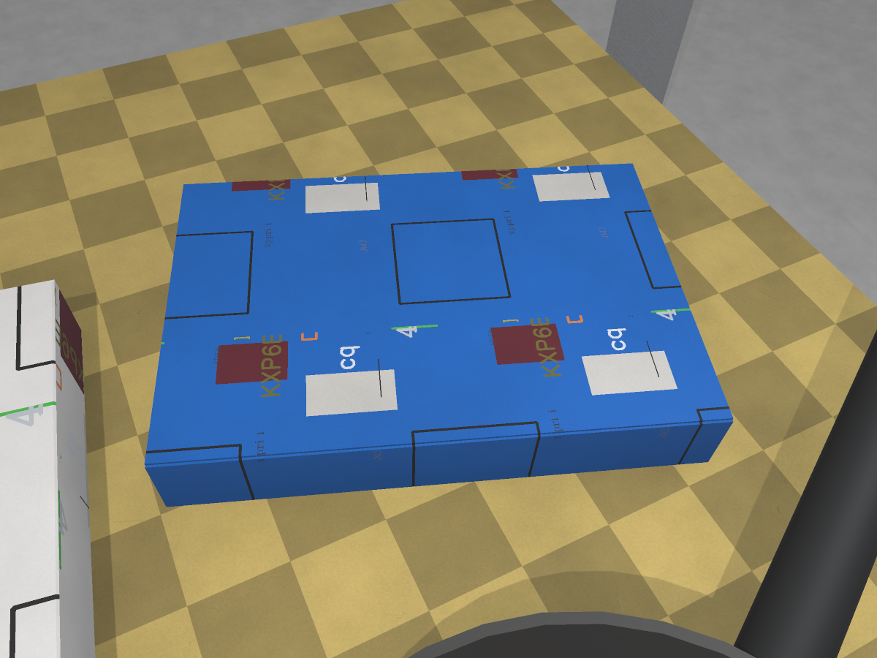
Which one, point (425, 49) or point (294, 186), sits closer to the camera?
point (294, 186)

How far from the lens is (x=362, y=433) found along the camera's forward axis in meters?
0.290

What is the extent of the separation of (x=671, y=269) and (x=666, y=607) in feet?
0.471

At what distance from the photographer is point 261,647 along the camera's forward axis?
0.274 metres

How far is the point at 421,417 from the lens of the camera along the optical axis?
0.295 meters

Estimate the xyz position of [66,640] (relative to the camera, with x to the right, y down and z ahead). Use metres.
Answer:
(-0.117, 0.097, 0.244)

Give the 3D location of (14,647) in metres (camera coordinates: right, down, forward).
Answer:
(-0.128, 0.097, 0.236)

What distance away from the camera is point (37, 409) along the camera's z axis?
0.945ft

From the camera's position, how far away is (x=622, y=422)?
0.296 meters

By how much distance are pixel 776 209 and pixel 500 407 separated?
1.441 meters

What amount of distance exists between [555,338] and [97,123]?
0.992ft

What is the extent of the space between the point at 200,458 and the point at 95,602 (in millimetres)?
64

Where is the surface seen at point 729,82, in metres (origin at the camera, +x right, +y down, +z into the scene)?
(0.680, -0.574, 1.820)

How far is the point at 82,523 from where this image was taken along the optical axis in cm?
29.0

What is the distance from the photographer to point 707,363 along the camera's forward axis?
12.40 inches

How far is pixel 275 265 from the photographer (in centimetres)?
34.0

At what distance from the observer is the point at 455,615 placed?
0.282 metres

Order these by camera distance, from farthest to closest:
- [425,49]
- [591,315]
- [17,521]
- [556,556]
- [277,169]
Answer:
[425,49] → [277,169] → [591,315] → [556,556] → [17,521]

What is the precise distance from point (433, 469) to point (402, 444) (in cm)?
2.3

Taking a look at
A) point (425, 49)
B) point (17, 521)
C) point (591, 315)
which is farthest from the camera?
point (425, 49)

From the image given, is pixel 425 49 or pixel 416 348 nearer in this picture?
pixel 416 348

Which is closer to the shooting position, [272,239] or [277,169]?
[272,239]

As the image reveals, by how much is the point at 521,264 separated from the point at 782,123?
162.3 cm
